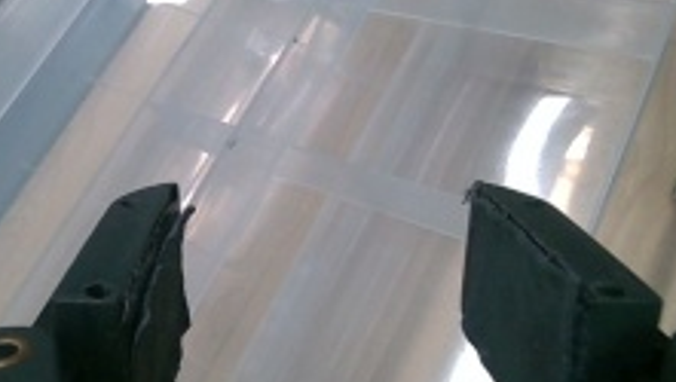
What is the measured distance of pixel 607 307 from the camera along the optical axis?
7.4 cm

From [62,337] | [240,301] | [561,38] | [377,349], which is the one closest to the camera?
[62,337]

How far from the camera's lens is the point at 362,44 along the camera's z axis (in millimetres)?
424

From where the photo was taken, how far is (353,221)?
14.36 inches

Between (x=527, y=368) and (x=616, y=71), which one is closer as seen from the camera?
(x=527, y=368)

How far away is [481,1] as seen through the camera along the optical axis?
41.6 cm

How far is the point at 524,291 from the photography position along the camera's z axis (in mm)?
89

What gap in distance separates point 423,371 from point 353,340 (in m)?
0.037

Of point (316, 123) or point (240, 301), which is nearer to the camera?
point (240, 301)

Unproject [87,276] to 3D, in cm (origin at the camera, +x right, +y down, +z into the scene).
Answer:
(-3.0, 1.0, 7.8)

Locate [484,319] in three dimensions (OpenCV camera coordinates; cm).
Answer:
(2.1, 1.9, 10.0)

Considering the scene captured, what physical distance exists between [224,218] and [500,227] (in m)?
0.303

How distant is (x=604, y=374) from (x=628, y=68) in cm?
32.7

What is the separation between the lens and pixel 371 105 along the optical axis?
400mm

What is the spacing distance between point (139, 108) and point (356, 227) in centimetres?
18.4

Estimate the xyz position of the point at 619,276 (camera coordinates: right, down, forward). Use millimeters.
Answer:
(31, 10, 79)

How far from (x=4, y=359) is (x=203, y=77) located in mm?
395

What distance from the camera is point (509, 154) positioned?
36.2 cm

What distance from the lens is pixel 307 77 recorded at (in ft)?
1.381

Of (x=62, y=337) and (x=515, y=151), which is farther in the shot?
(x=515, y=151)

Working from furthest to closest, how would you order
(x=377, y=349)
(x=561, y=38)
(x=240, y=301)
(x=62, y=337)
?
(x=561, y=38) → (x=240, y=301) → (x=377, y=349) → (x=62, y=337)

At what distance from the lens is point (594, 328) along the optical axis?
0.247 feet

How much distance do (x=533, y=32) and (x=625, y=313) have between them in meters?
0.347
